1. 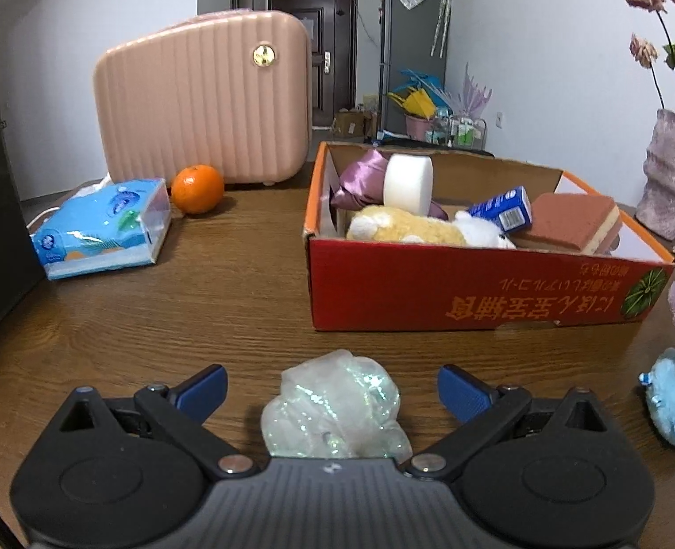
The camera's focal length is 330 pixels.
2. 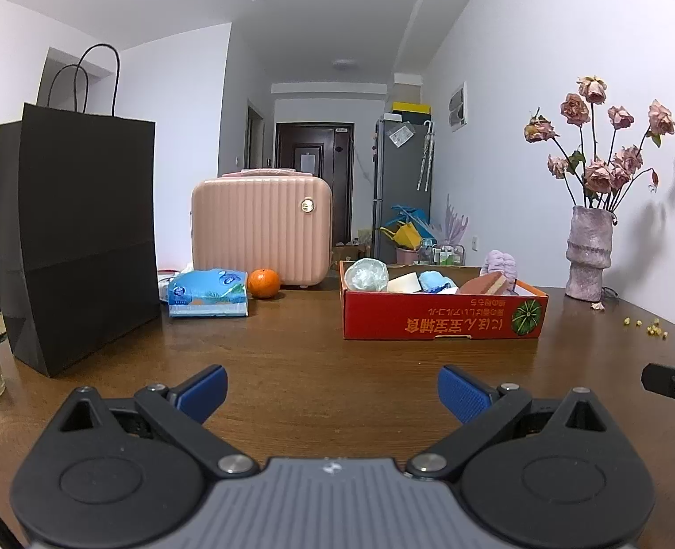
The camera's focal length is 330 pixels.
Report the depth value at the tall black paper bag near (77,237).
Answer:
315 mm
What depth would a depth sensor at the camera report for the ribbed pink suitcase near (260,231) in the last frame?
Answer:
661 mm
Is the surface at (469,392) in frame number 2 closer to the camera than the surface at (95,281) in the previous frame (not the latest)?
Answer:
yep
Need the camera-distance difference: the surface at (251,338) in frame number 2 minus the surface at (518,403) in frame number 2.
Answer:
358 mm
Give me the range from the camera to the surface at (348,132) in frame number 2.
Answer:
4622 mm
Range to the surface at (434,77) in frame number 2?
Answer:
2806 mm
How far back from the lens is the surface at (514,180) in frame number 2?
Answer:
1473 mm
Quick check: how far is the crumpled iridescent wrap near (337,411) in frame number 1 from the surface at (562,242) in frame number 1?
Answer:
222 mm
